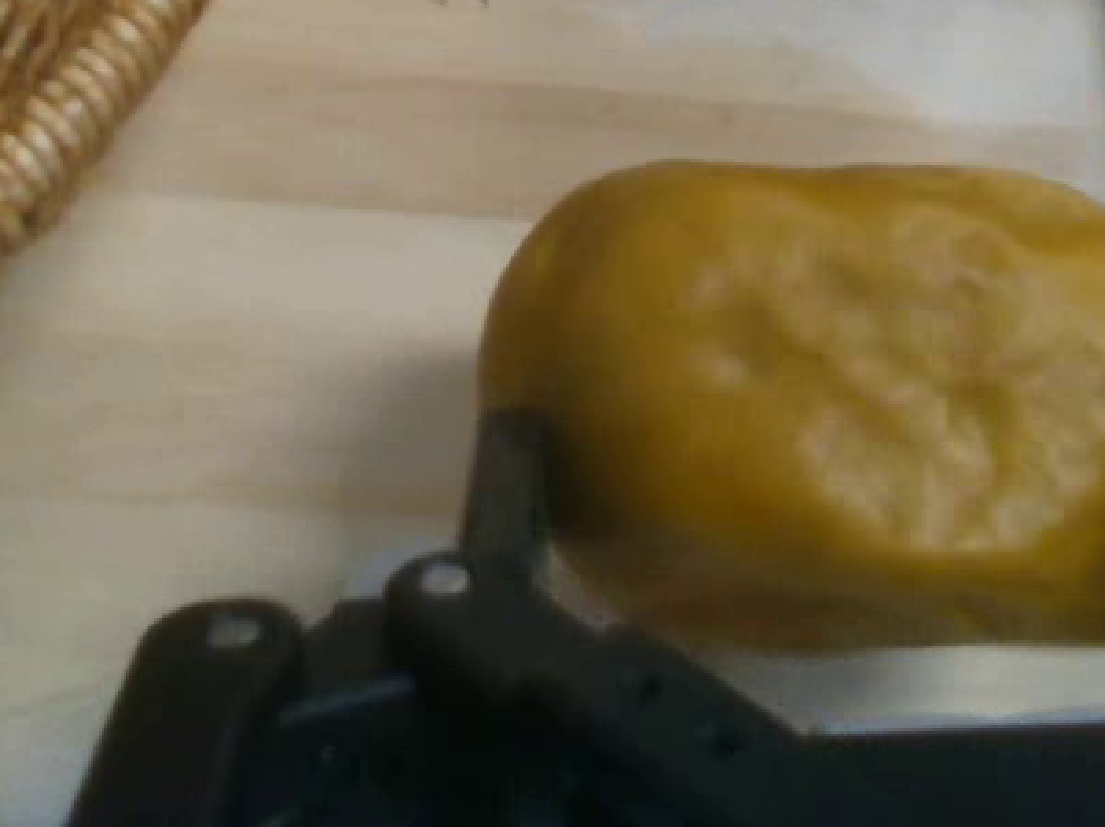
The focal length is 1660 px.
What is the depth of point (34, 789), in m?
0.23
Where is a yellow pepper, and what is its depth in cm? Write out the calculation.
Position in the image: (872, 405)
Edge pixels: (853, 645), (862, 170)
Span in pixels = sqrt((862 - 853)**2 + (645 - 170)**2) = 475 px
Physical span ~ 5.0 cm
Distance = focal length * physical span / span in pixels = 1660 * 5.0 / 475 = 17.5 cm
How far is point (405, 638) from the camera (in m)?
0.13
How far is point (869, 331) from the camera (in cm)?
16.9
